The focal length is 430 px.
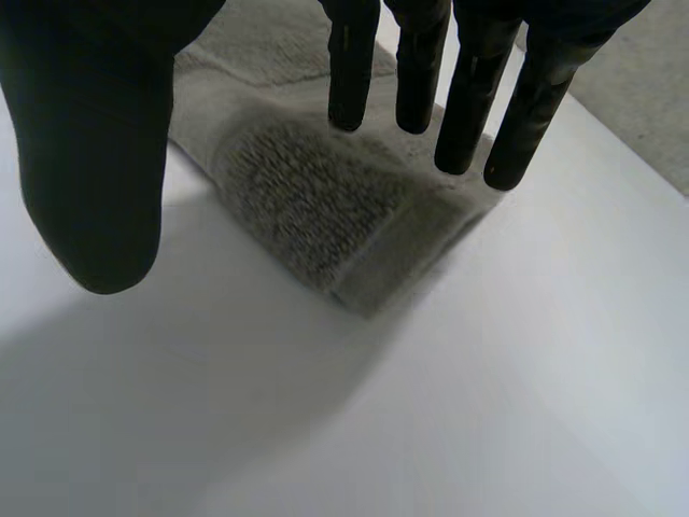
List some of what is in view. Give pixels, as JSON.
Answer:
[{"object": "towel", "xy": [312, 205]}]

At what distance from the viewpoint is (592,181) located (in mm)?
438

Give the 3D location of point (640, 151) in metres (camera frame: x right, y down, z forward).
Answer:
(0.405, -0.140, 0.569)

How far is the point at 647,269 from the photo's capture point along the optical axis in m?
0.389

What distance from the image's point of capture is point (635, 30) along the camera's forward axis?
0.525 metres

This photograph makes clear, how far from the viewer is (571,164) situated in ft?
1.428

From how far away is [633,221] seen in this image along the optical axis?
43.0 centimetres

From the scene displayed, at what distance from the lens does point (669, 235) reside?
45.1 centimetres

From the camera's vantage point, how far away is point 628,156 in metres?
0.529

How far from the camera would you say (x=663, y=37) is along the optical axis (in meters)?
0.513
